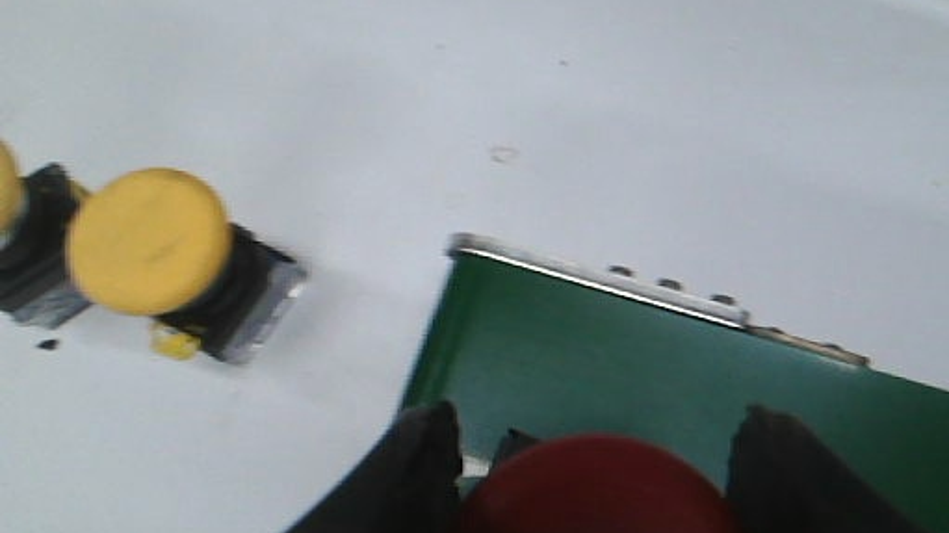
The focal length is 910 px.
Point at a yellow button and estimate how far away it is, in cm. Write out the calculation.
Location: (151, 238)
Edge pixels: (149, 169), (149, 314)
Apparent size = 314 - 169 = 145 px
Real size ≈ 3.7 cm
Depth = focal length · real size / apparent size = 910 · 3.7 / 145 = 23.2 cm
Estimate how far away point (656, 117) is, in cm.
32.2
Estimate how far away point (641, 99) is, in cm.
32.3
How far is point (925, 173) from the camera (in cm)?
32.0
